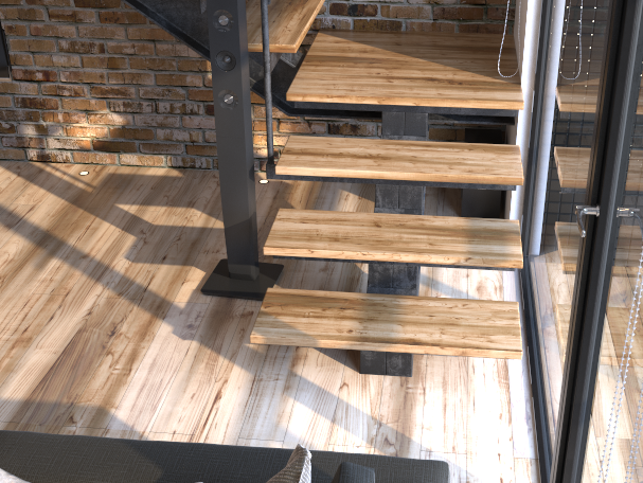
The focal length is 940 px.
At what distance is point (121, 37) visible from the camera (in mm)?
4450

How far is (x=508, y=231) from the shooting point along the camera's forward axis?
3297 mm

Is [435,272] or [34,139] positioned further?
[34,139]

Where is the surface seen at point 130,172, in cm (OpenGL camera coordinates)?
(-94, 35, -471)

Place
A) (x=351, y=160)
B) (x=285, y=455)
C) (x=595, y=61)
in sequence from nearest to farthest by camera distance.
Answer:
1. (x=285, y=455)
2. (x=595, y=61)
3. (x=351, y=160)

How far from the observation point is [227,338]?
3.40m

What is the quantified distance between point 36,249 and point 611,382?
2804 millimetres

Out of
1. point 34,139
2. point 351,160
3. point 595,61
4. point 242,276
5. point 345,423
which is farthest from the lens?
point 34,139

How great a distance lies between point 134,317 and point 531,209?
157 cm

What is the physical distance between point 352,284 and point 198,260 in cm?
66

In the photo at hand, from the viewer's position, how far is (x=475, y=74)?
12.1ft

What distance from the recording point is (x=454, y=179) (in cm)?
329

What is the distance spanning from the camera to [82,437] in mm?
2048

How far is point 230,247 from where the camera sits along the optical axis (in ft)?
11.9

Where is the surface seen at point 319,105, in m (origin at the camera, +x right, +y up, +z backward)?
(-0.01, 0.52, -3.60)

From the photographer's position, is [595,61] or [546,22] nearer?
[595,61]

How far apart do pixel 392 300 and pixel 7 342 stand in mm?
1377

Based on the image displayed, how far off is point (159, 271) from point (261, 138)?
1047 mm

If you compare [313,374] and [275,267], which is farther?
[275,267]

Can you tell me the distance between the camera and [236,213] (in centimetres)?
356

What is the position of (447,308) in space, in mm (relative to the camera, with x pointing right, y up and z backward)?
(432, -230, -3203)

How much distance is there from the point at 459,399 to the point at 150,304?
1.26 metres

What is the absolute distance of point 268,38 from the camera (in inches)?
130
